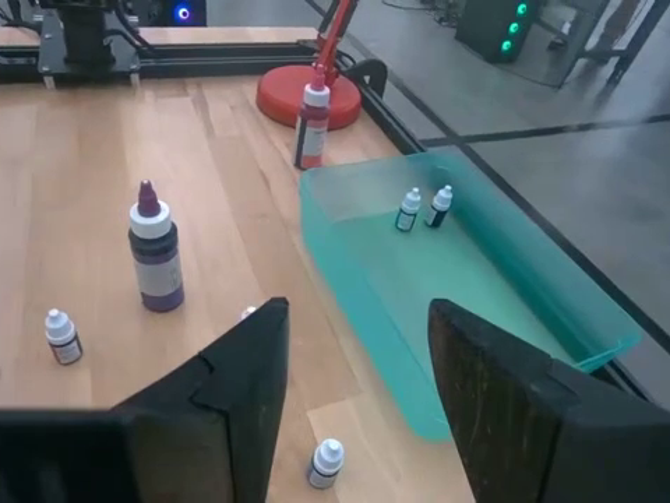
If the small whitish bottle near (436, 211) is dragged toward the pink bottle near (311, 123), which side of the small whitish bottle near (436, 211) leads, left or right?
Left
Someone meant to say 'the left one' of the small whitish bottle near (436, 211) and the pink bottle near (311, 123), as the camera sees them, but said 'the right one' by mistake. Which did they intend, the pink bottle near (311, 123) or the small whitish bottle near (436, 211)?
The pink bottle
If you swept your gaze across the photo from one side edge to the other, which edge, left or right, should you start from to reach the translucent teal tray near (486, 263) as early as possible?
Right
